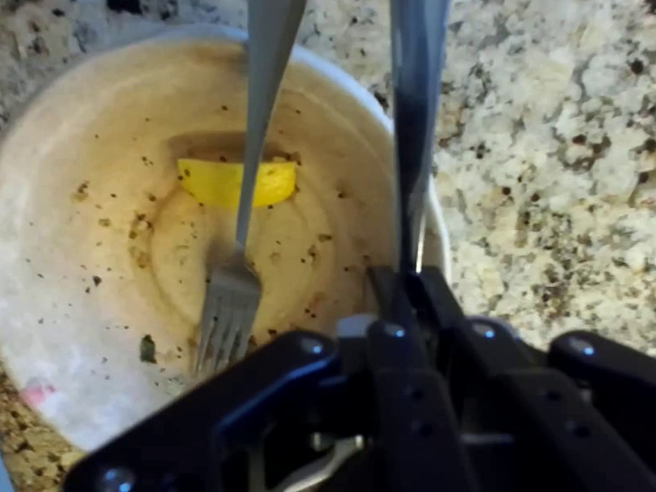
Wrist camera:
the yellow wedge at column 204, row 181 depth from viewpoint - 277 millimeters
the surface at column 13, row 436 depth from viewpoint - 336 millimeters
camera range to the surface at column 307, row 183 - 293 millimeters
lens-to-surface at column 106, row 56 distance - 228 millimeters
distance camera to the surface at column 39, row 283 - 255 millimeters
depth of the surface at column 256, row 402 - 102 millimeters
